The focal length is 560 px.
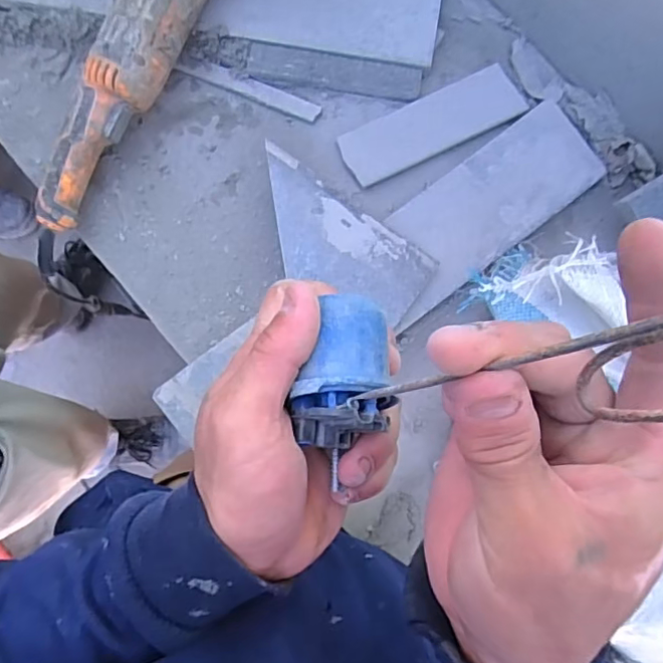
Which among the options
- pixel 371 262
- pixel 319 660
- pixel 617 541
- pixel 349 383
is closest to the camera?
pixel 617 541

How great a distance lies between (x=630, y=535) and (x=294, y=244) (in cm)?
39.2

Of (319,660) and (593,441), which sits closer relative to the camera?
(593,441)

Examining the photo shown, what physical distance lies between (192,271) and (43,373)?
863 millimetres

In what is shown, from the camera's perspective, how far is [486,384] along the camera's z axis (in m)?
0.161

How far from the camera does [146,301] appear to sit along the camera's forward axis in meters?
0.540

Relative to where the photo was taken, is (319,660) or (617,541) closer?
(617,541)

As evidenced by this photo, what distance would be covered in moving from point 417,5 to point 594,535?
526 millimetres

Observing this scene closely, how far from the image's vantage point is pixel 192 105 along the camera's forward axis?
0.551 metres

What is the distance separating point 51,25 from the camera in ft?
1.757

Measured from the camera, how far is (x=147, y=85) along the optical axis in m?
0.492

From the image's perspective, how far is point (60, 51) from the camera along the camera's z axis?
21.31 inches

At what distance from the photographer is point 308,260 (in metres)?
0.509

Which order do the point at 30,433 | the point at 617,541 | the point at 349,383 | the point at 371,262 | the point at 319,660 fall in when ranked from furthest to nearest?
the point at 30,433 > the point at 371,262 > the point at 319,660 > the point at 349,383 > the point at 617,541

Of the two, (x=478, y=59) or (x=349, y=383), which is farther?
(x=478, y=59)

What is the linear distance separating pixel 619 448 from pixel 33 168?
0.558 metres

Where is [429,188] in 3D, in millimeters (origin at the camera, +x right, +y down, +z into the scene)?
(94, -138, 542)

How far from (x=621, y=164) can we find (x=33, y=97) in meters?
0.570

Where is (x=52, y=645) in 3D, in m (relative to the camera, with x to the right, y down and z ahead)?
(-0.111, 0.125, 0.225)

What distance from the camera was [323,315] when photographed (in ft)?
0.735

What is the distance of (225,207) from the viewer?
547mm

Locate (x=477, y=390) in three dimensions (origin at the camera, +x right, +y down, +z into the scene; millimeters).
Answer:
(42, 17, 163)

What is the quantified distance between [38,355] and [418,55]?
3.420 feet
